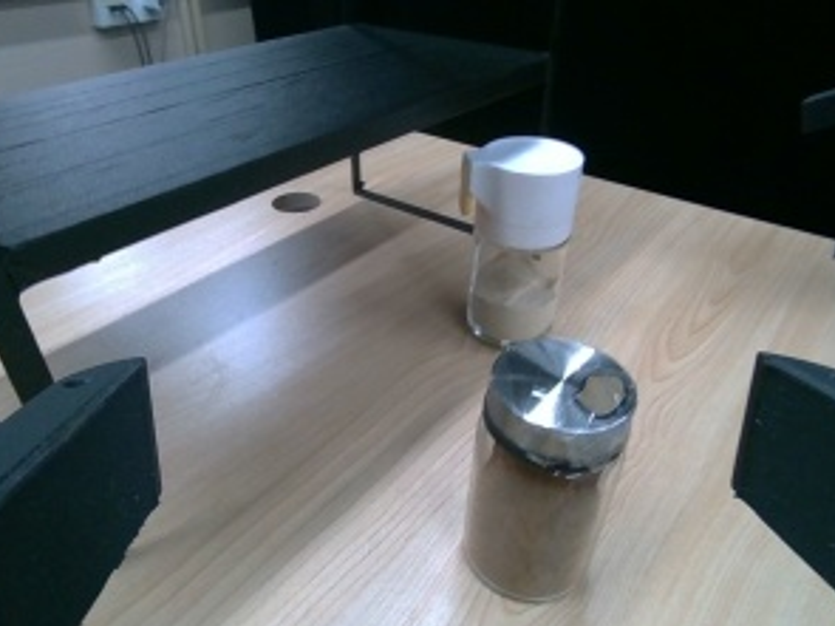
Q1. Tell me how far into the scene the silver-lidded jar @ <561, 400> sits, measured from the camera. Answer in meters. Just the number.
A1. 0.264

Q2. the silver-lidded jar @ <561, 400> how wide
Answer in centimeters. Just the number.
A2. 5.6

